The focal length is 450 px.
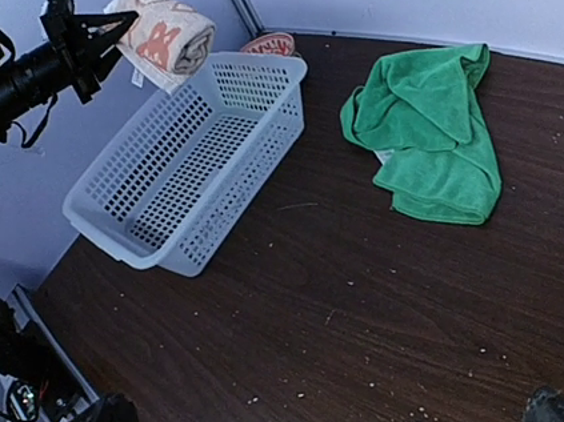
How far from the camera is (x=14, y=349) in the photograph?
1.654 feet

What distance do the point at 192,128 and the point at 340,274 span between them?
395 millimetres

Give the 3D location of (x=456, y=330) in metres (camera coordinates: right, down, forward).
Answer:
(0.164, 0.117, 0.400)

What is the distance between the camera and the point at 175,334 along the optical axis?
535 mm

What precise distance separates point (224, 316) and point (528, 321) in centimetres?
33.4

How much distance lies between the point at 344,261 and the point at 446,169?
0.523 ft

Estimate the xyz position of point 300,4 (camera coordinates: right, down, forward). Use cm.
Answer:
(3.2, -40.1, 81.8)

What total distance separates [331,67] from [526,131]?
14.04 inches

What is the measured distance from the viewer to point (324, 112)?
66.8cm

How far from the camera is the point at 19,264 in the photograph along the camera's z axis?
2.397 feet

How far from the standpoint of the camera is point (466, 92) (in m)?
0.527

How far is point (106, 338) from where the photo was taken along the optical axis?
577 millimetres

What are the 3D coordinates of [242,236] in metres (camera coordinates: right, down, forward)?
(-0.052, 0.033, 0.587)

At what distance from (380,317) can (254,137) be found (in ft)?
0.842

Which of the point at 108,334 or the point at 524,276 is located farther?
the point at 108,334

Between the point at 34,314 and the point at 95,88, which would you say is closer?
the point at 95,88

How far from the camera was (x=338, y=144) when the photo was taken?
0.615 metres

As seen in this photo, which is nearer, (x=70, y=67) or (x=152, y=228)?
(x=70, y=67)

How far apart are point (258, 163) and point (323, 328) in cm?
24.4

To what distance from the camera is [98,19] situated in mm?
441

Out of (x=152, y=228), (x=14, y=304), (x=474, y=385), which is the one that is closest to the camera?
(x=474, y=385)

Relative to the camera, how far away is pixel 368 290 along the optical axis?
0.466 meters

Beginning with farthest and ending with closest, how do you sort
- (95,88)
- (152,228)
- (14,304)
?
(14,304) > (152,228) > (95,88)
